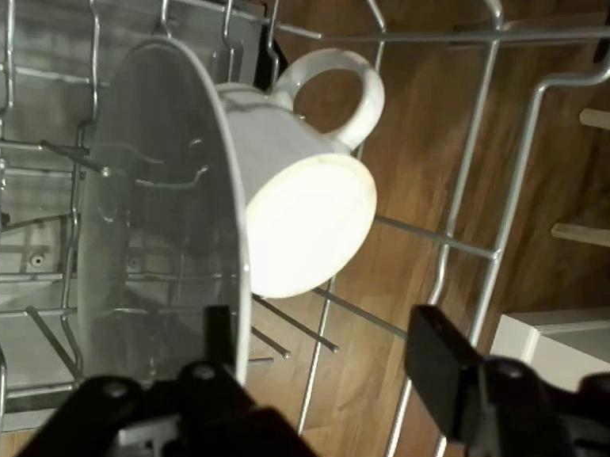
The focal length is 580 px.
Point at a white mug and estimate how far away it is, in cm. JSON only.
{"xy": [306, 183], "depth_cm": 26.2}
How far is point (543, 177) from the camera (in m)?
1.512
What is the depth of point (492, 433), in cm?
10.5
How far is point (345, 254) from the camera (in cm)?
30.0
